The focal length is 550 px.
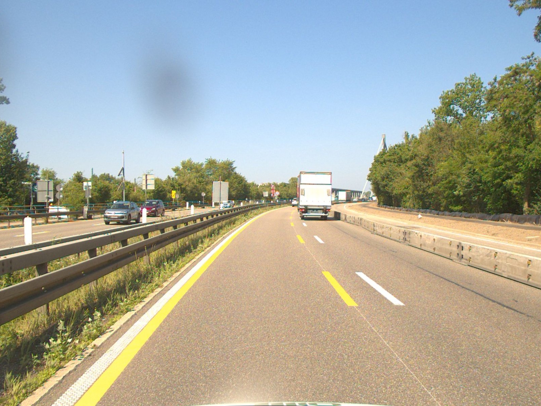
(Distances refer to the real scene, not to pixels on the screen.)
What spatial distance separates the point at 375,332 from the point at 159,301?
3.31 m

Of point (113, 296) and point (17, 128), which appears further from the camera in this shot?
point (17, 128)

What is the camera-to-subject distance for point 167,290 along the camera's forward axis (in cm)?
916

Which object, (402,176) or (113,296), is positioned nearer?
(113,296)

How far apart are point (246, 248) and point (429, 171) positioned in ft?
131

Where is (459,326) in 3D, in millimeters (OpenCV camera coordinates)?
(2345, 1459, 6800)

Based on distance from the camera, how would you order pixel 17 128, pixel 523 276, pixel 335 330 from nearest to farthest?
pixel 335 330 → pixel 523 276 → pixel 17 128

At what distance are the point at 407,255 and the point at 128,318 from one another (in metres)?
9.97

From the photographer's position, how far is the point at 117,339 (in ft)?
19.7

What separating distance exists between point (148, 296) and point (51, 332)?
2.49m

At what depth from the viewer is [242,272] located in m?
11.5

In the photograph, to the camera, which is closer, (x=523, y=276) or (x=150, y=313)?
(x=150, y=313)

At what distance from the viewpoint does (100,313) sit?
6212mm

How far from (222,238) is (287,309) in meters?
13.6

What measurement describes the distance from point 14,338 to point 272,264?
7756mm

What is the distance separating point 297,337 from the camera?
618 centimetres

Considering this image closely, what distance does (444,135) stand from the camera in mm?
54414

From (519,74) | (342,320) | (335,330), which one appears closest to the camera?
(335,330)

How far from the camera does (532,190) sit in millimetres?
38574

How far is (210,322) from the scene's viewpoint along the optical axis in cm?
681

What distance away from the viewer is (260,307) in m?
7.80

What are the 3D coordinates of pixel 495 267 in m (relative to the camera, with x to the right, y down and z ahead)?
(4.90, 1.34, 11.91)

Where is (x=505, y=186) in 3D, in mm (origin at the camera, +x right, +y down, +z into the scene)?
(15823, -1033, 36836)
